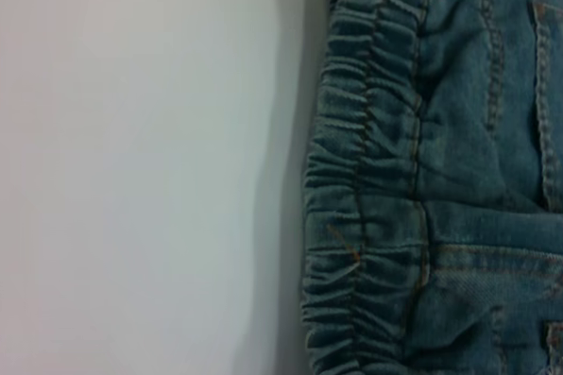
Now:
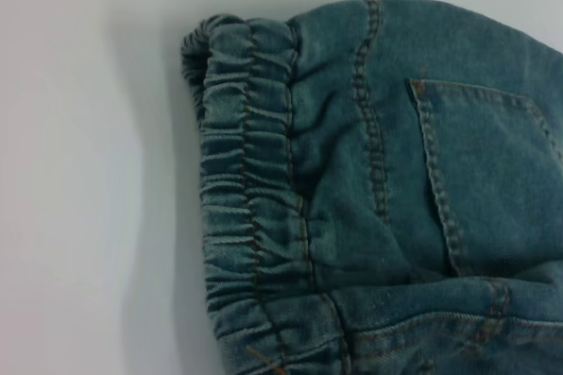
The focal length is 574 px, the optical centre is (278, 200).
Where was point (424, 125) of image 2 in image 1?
[540, 48]
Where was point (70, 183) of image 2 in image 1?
[208, 39]
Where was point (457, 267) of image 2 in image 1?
[548, 196]
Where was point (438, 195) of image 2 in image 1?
[542, 122]
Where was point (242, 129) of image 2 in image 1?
[375, 16]
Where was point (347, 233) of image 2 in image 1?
[456, 141]
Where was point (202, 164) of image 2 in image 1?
[330, 44]
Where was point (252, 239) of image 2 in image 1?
[363, 128]
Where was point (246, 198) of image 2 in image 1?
[365, 87]
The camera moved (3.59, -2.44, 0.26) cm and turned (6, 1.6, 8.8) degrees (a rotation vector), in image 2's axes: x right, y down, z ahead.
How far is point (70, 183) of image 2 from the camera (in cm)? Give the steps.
Match in image 1: (208, 39)
Lens distortion: small
With the camera's turn undone = (208, 39) rotated by (-6, -1.6, -8.8) degrees = (175, 115)
Disparity in x = 175 − 70 = 105 px
Pixels from centre = 175 − 278 = -103 px
Depth = (focal length × move right − pixels from centre × move ahead) / disparity = (574 × 3.59 − (-103) × 0.26) / 105 = (2060.66 − (-26.78)) / 105 = 2087.44 / 105 = 19.9 cm
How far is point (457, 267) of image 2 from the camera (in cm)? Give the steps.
Match in image 1: (548, 196)
Lens distortion: small
With the camera's turn undone = (548, 196) rotated by (-6, -1.6, -8.8) degrees = (530, 216)
Disparity in x = 530 − 457 = 73 px
Pixels from centre = 530 − 278 = 252 px
Depth = (focal length × move right − pixels from centre × move ahead) / disparity = (574 × 3.59 − 252 × 0.26) / 73 = (2060.66 − 65.52) / 73 = 1995.14 / 73 = 27.3 cm
